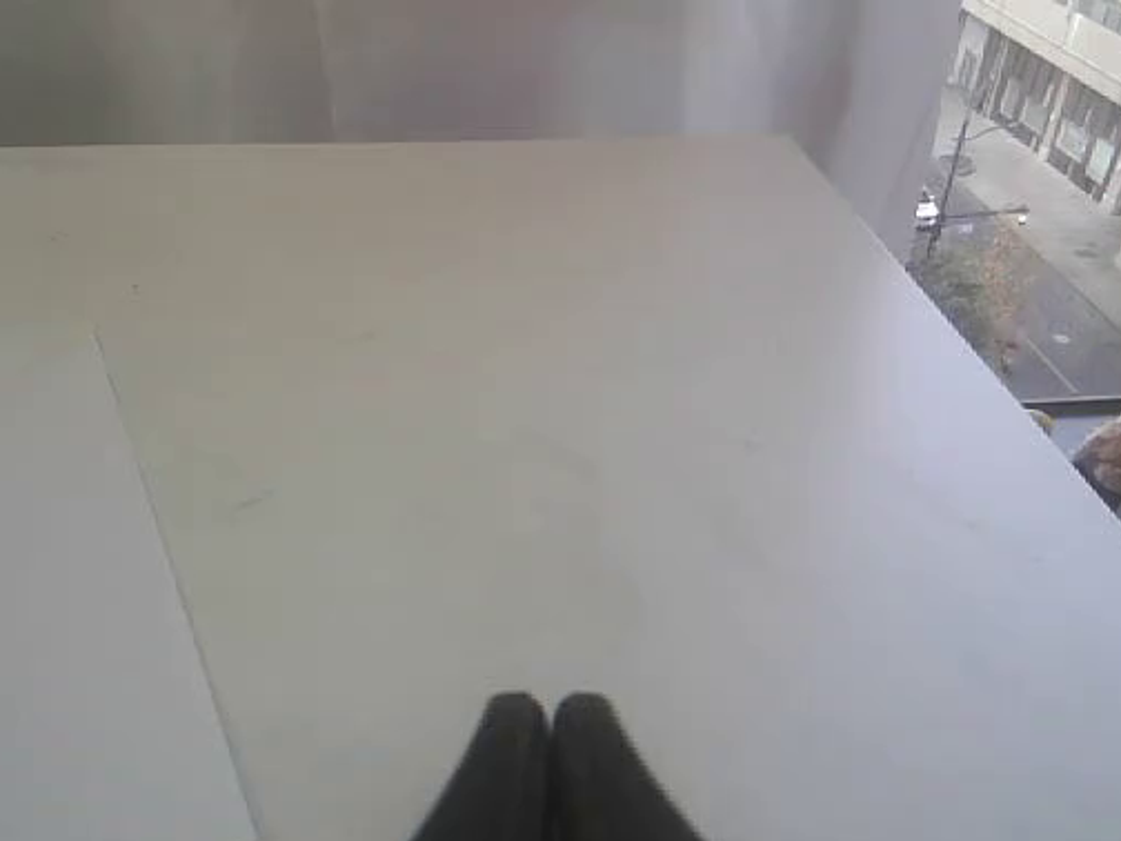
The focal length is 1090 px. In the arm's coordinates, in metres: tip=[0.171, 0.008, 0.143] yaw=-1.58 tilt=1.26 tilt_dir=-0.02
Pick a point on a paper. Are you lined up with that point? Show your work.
Paper: pixel (25, 755)
Where the gripper would land, going straight down: below the image
Offset right in the image ≈ -0.134 m
Offset up in the image ≈ 0.125 m
Image right, in the arm's axes = (cos(yaw), sin(yaw)) = (cos(-1.58), sin(-1.58)) = (-0.009, -1.000)
Image up, in the arm's axes = (-sin(yaw), cos(yaw)) = (1.000, -0.009)
Move = offset right × image right + offset up × image up = -0.134 × (-0.009, -1.000) + 0.125 × (1.000, -0.009) = (0.126, 0.133) m
Target = tip + move = (0.171, 0.008) + (0.126, 0.133) = (0.297, 0.141) m
Distance to move = √(0.126² + 0.133²) = 0.183 m
Lined up (within 0.02 m)? 0.183 ≥ 0.02, so no
